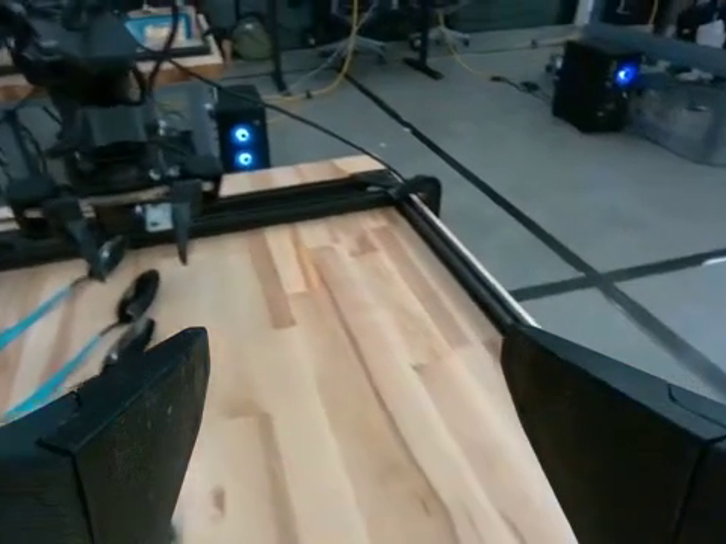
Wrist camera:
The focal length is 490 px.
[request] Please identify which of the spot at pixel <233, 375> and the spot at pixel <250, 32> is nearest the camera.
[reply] spot at pixel <233, 375>
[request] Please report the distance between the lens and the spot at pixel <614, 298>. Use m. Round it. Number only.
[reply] 1.9
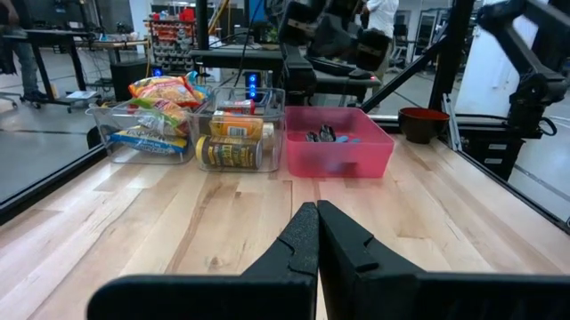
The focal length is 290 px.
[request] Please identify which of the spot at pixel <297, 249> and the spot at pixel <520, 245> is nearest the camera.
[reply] spot at pixel <297, 249>
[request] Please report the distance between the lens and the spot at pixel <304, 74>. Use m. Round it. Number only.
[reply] 0.7
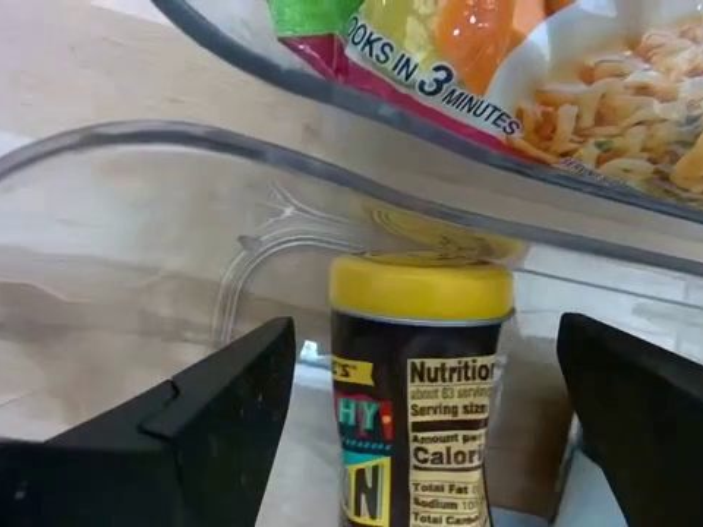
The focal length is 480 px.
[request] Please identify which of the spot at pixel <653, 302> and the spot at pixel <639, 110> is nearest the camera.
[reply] spot at pixel <639, 110>
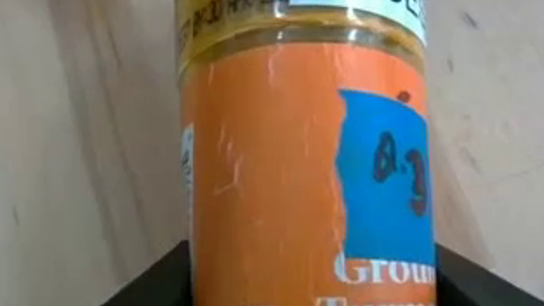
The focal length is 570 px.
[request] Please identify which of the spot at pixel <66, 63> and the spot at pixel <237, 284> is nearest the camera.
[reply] spot at pixel <237, 284>
